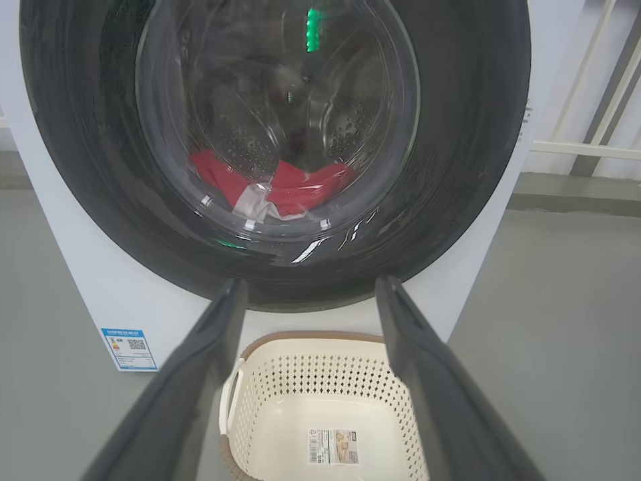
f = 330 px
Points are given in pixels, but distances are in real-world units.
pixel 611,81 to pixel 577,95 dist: 14 cm
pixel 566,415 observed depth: 59 cm
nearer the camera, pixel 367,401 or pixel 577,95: Pixel 367,401
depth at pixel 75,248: 42 cm
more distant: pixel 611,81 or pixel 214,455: Pixel 611,81
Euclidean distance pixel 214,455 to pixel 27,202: 118 cm
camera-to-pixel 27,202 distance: 111 cm
